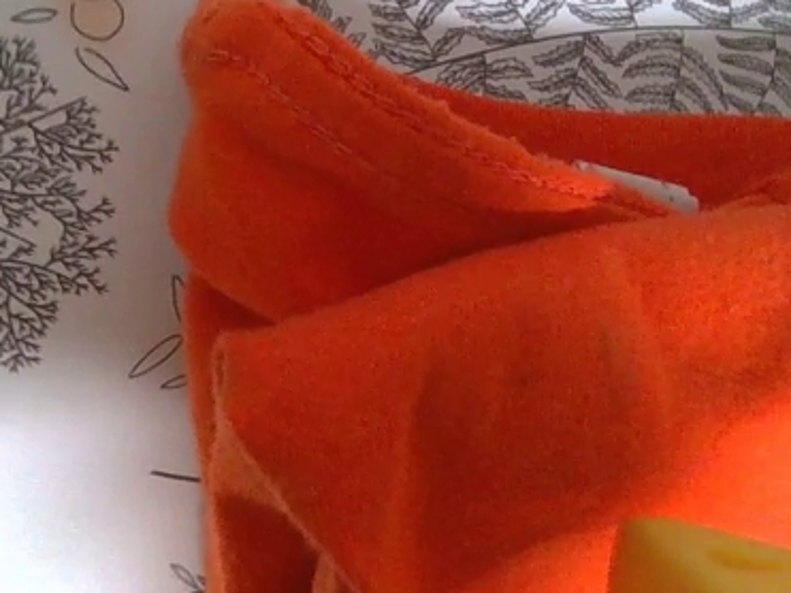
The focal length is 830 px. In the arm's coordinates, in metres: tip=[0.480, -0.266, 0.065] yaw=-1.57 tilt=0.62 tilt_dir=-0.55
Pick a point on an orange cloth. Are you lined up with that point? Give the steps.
Orange cloth: pixel (472, 353)
Spot straight below the gripper: (289, 561)
Error right in the image ≈ 0.018 m
Error up in the image ≈ 0.023 m
Image right, in the arm's axes = (cos(yaw), sin(yaw)) = (cos(-1.57), sin(-1.57)) = (0.001, -1.000)
Image up, in the arm's axes = (-sin(yaw), cos(yaw)) = (1.000, 0.001)
Move = error right × image right + error up × image up = 0.018 × (0.001, -1.000) + 0.023 × (1.000, 0.001) = (0.023, -0.018) m
New position = tip + move = (0.480, -0.266) + (0.023, -0.018) = (0.503, -0.284) m
Distance to move = √(0.023² + (-0.018)²) = 0.029 m
Lined up (within 0.02 m)? 0.029 ≥ 0.02, so no
